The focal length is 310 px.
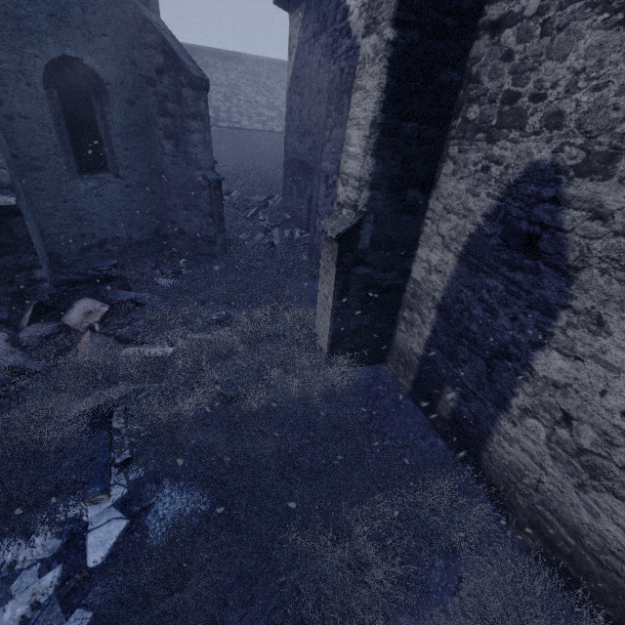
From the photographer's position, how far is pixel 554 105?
2553mm

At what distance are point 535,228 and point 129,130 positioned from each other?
731 centimetres

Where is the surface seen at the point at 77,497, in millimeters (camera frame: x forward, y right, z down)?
(2953, -2219, 1749)

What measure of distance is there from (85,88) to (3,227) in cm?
315

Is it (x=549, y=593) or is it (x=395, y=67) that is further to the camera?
(x=395, y=67)

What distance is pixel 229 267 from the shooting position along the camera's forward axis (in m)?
7.40

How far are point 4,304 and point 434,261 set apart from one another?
628cm

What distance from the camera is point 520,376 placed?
9.93ft

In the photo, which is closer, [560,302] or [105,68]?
[560,302]

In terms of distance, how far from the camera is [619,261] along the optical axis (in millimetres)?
2230

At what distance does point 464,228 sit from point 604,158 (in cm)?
135

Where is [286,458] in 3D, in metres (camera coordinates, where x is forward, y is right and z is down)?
(3.20, -0.27, 1.50)

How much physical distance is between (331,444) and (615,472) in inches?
94.2

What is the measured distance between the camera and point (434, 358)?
13.8 feet

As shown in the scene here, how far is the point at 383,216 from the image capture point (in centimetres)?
400

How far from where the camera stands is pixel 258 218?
41.0 feet

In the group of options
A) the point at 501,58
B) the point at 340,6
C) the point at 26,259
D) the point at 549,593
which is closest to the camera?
the point at 549,593

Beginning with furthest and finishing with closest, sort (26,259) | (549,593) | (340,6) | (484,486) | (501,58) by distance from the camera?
1. (340,6)
2. (26,259)
3. (484,486)
4. (501,58)
5. (549,593)

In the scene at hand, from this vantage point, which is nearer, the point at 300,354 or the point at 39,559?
the point at 39,559

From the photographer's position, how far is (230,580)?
2.44 m

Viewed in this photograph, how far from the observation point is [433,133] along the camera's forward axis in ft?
11.9

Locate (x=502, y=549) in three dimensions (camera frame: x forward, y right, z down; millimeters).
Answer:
(3100, 1884, 2349)

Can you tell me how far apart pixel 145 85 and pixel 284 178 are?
24.7 feet
